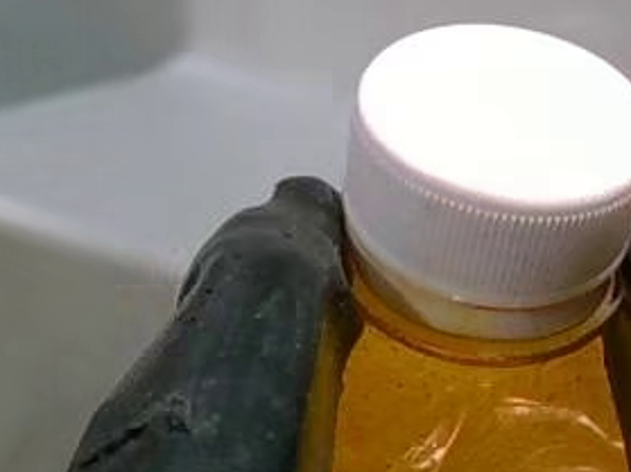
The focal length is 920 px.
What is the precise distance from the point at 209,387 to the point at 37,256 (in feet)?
0.57

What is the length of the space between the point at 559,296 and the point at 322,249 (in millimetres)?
21

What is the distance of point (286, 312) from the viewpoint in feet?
0.23

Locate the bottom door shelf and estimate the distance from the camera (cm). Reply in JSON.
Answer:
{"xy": [64, 190], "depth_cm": 22.4}

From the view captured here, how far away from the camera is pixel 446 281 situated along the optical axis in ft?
0.25

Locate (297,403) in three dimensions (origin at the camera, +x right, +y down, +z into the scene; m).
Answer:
(-0.001, 0.011, 0.064)

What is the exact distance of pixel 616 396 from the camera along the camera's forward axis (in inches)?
3.39

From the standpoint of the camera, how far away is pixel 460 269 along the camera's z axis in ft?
0.25

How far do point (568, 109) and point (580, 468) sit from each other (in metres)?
0.04

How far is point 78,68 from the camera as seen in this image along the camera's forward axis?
0.809 ft

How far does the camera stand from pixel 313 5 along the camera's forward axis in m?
0.22

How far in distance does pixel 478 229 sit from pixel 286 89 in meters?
0.17

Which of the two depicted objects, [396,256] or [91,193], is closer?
[396,256]

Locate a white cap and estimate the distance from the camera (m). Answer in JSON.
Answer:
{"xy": [503, 165], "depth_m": 0.073}

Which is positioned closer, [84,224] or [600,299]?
[600,299]

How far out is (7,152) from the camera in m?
0.23

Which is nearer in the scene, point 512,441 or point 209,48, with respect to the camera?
point 512,441

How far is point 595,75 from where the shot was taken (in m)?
0.08

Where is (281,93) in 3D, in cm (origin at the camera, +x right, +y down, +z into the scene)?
(-0.9, -3.8, 24.2)
